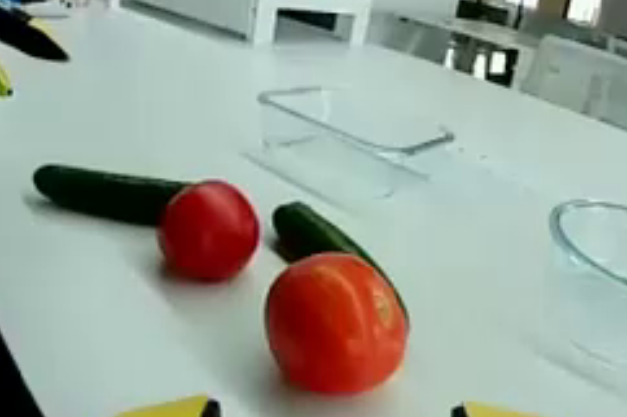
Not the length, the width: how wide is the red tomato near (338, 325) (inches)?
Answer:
2.9 inches.
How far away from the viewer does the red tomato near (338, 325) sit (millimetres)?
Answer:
255 millimetres.
